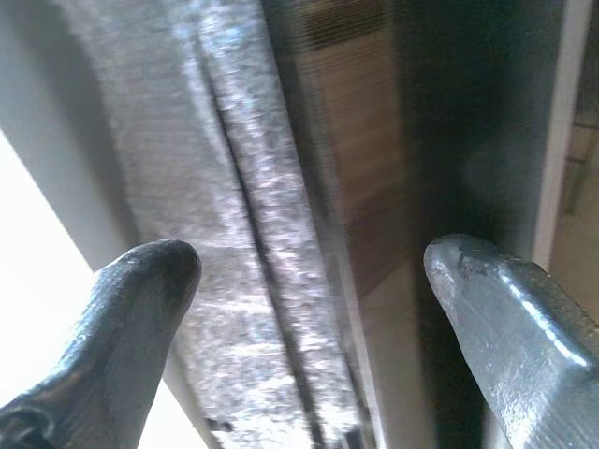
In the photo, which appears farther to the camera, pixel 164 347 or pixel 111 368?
pixel 164 347

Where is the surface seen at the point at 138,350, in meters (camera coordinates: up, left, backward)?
(-0.023, 0.029, -0.067)

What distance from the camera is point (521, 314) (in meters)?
0.064

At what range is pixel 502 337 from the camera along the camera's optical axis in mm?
70

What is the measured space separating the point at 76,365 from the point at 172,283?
3.2 cm

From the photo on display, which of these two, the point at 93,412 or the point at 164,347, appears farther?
the point at 164,347

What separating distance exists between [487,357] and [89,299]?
0.076 metres

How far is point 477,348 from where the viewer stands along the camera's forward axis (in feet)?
0.256

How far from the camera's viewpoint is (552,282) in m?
0.066

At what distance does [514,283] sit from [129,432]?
0.072m

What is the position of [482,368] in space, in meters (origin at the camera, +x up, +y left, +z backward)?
(-0.030, -0.037, -0.077)

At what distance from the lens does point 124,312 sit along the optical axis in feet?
0.212

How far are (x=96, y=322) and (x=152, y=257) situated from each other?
0.070 ft

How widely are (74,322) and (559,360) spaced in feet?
0.248

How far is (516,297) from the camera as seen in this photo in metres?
0.065

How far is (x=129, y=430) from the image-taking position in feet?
0.213

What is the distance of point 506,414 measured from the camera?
6.9cm

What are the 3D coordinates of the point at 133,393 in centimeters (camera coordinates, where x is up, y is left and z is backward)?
(-3.0, 2.9, -6.5)

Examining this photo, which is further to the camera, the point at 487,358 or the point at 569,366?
the point at 487,358

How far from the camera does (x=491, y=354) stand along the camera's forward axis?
0.240 feet
